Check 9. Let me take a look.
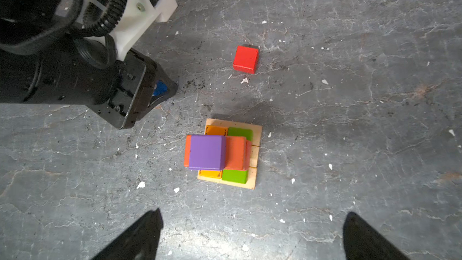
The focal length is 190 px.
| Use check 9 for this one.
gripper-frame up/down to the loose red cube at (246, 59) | Up 0.031m. |
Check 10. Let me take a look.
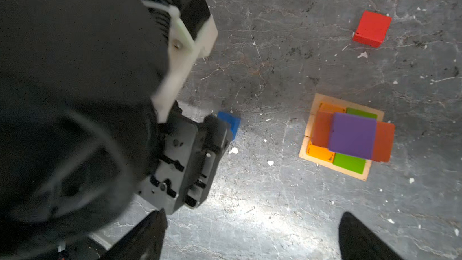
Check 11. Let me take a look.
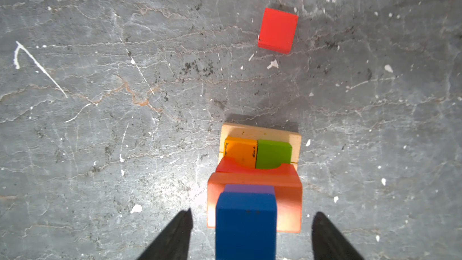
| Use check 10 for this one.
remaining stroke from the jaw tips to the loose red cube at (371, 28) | 0.170m. |
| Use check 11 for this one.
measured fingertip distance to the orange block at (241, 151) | 0.071m. |
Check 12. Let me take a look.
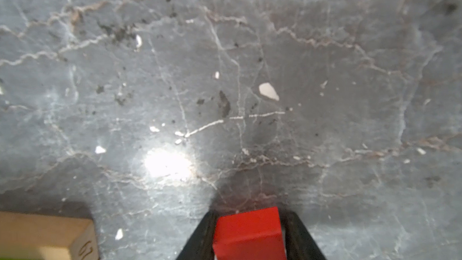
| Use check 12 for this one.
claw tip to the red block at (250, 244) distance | 0.013m. |
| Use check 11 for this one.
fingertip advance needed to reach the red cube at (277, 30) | 0.118m. |
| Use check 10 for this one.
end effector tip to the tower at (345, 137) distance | 0.096m. |
